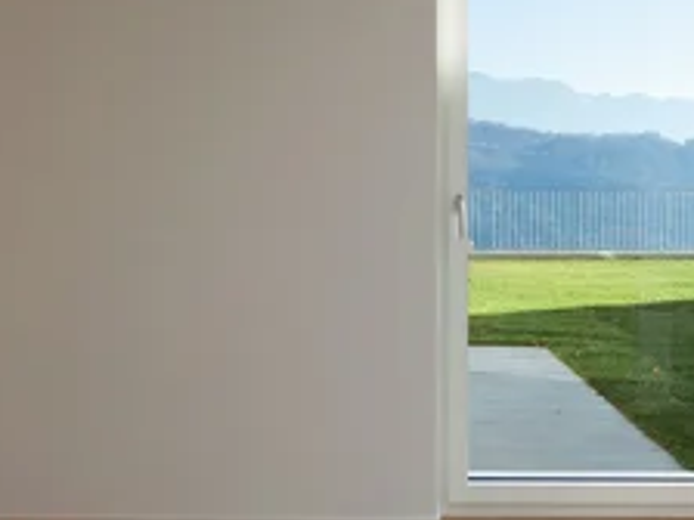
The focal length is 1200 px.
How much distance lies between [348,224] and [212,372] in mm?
710

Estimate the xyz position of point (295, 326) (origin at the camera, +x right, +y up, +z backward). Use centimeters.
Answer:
(-18, -23, -425)

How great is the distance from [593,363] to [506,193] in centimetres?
70

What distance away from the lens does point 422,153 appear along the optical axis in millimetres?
4227

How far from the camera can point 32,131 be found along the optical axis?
4.20 meters

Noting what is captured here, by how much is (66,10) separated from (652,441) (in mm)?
2630

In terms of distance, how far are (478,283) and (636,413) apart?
76 cm

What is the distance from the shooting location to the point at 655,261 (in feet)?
14.7

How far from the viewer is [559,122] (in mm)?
4423

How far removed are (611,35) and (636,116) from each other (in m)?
0.31

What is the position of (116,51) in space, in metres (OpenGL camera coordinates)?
(-0.81, 0.74, -4.18)

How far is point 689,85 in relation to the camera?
444 cm

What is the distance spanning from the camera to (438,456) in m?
4.38

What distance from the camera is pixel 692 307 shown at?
177 inches

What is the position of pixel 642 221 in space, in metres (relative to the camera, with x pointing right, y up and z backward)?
(1.09, 0.15, -4.46)

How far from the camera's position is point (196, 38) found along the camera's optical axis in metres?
4.18

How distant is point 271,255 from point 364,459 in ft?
2.59

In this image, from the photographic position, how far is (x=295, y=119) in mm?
4205
